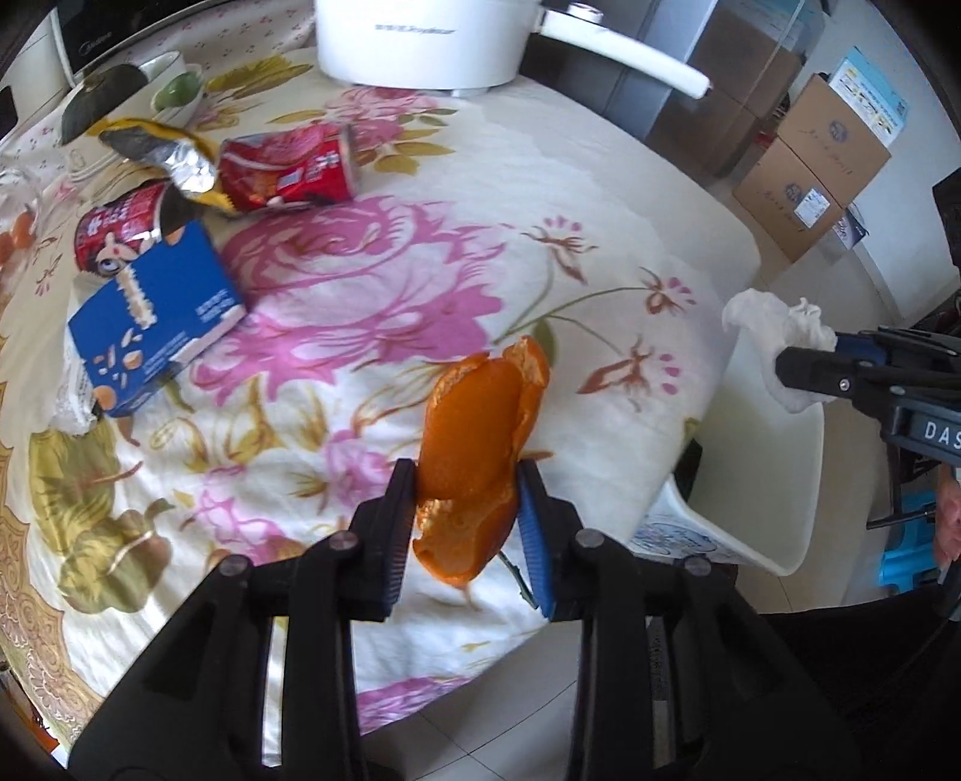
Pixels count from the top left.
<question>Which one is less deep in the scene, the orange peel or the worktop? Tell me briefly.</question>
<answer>The orange peel, it seems.</answer>
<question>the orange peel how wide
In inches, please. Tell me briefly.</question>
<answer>Approximately 1.2 in.</answer>
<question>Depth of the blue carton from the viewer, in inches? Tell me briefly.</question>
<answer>4.8 in.</answer>
